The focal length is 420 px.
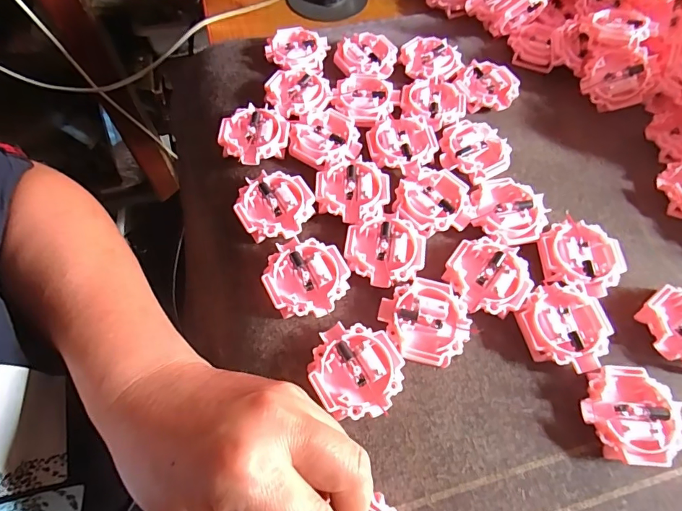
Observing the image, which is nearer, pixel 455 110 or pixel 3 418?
pixel 3 418

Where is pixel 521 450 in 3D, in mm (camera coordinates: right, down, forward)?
(103, 111, 240)

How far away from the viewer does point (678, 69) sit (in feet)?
1.120

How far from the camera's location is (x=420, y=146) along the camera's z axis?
322mm

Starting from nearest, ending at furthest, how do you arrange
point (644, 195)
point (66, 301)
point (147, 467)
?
point (147, 467) → point (66, 301) → point (644, 195)

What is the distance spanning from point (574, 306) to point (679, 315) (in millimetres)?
68

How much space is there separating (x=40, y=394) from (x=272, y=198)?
185 mm

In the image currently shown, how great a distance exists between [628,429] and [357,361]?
15.3 cm

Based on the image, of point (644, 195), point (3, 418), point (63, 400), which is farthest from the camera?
point (644, 195)

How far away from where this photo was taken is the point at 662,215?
31.9 cm

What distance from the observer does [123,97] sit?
24.03 inches

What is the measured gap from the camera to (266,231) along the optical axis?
0.931 feet

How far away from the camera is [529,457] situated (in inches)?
9.37

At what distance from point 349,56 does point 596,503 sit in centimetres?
36.4

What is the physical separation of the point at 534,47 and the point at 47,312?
43.7 centimetres

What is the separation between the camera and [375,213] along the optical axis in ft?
0.964

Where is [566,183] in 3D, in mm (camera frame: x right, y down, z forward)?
(175, -56, 331)

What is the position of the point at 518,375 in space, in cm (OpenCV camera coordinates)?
(10.9, 7.4, 26.0)

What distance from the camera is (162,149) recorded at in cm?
72.1

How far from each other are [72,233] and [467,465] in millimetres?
272

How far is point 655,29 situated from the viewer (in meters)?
0.352

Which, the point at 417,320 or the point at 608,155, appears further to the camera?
the point at 608,155

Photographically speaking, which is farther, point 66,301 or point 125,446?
point 66,301
